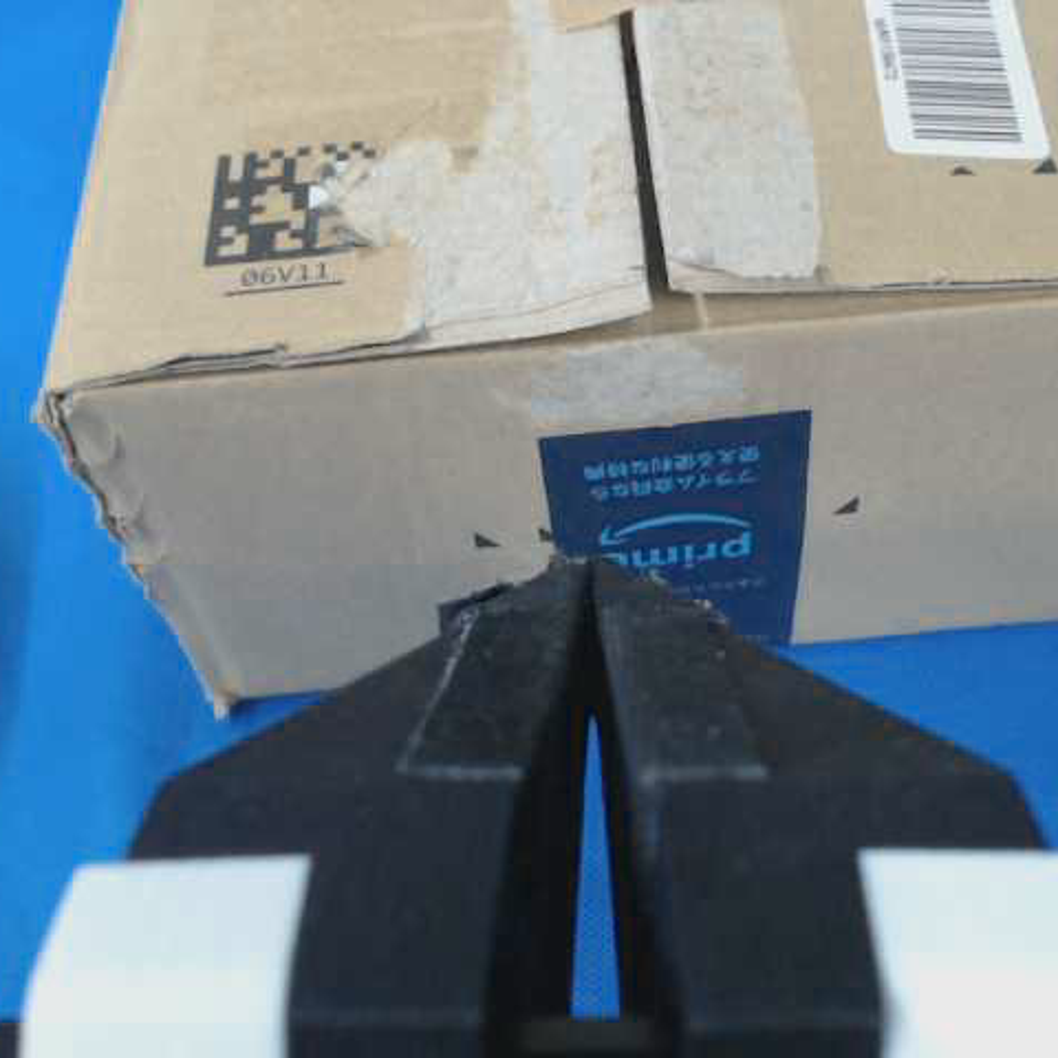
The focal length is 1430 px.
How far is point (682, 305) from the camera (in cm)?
24.3
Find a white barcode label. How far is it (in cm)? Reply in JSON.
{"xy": [957, 82], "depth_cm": 27.3}
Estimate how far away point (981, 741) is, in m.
0.303
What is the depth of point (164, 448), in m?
0.252
